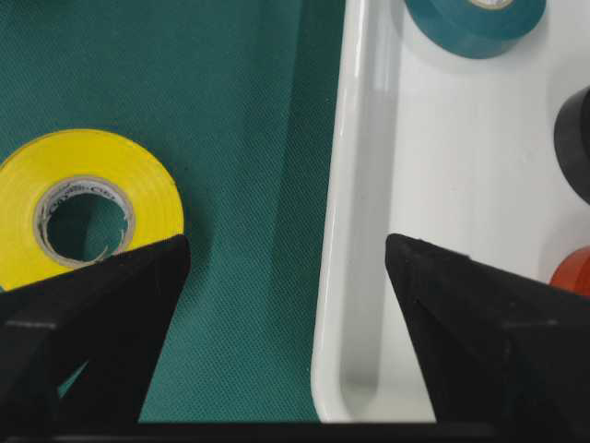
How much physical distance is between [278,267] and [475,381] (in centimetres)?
14.8

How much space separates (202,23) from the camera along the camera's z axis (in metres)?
0.276

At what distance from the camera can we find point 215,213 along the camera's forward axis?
0.849 feet

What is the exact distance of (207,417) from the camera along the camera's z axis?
0.786 ft

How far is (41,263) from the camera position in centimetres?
22.1

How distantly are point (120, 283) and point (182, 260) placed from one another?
0.129ft

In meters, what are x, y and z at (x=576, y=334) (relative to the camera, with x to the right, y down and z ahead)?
(0.040, 0.014, 0.083)

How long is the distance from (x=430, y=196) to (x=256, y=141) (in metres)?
0.085

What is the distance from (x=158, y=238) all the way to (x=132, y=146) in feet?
0.127

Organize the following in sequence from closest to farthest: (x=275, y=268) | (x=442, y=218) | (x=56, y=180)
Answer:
(x=56, y=180), (x=275, y=268), (x=442, y=218)

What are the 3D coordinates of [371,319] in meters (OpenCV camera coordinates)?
(0.036, 0.039, 0.263)

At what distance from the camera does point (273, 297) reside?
0.257 meters

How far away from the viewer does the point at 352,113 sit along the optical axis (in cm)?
23.5

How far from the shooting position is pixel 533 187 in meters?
0.298

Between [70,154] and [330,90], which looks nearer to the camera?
[70,154]

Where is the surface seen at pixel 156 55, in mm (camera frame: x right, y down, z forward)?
(-60, -78, 268)

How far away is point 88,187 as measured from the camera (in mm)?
238

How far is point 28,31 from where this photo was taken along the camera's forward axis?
0.257 meters

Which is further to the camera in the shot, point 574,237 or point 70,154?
point 574,237

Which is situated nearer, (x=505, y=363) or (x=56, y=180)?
(x=505, y=363)

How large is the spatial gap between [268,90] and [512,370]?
0.706ft

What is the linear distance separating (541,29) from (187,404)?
0.262 meters

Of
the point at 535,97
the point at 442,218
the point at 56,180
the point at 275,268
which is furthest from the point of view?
the point at 535,97
